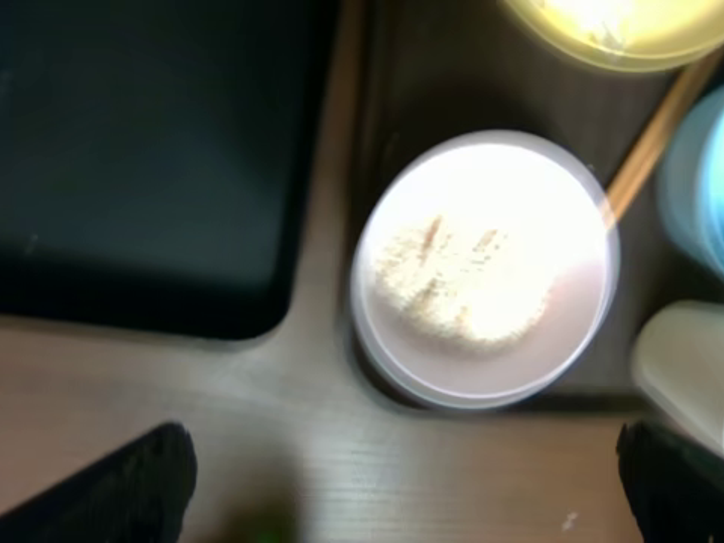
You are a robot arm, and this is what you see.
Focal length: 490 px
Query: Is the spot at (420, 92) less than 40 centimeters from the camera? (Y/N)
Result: Y
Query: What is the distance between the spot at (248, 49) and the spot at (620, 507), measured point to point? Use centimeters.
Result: 34.6 centimeters
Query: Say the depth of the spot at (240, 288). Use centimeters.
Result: 24.6 centimeters
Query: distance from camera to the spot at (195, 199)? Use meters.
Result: 0.236 meters
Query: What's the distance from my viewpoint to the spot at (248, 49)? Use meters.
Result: 0.225 meters
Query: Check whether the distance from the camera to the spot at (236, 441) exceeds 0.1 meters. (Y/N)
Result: Y
